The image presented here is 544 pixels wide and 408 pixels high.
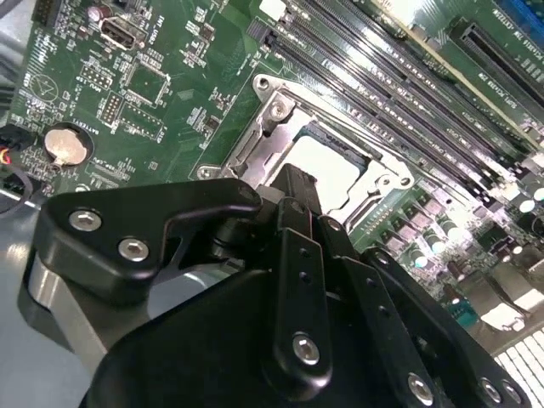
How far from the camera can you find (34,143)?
17.2 cm

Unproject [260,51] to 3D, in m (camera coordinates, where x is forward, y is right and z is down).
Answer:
(0.152, -0.005, -0.068)

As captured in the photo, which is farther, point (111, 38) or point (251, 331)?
point (111, 38)

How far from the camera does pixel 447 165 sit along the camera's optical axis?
0.588ft

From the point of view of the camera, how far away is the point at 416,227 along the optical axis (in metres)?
0.200

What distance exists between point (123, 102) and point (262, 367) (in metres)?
0.145

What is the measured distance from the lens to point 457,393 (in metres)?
0.079

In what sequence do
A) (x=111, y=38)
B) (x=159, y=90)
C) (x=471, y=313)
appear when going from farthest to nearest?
1. (x=471, y=313)
2. (x=159, y=90)
3. (x=111, y=38)

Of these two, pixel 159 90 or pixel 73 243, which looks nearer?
pixel 73 243

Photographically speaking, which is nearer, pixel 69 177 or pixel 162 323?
pixel 162 323

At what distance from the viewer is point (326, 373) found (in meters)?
0.061

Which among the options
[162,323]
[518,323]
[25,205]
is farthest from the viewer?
[518,323]

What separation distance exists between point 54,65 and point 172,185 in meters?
0.109

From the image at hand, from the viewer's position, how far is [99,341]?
62mm

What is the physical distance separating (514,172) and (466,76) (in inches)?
2.22

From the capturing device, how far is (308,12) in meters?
0.140

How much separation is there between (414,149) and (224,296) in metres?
0.140

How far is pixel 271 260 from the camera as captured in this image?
0.092 meters

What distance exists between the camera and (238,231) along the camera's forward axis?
10.7cm

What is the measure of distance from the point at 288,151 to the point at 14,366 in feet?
0.829

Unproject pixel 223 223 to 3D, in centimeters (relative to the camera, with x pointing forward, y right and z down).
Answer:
(10.4, -1.5, 0.7)

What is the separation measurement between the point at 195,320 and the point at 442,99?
15.5 centimetres

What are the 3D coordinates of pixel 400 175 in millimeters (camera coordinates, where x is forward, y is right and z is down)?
(185, 72, -15)
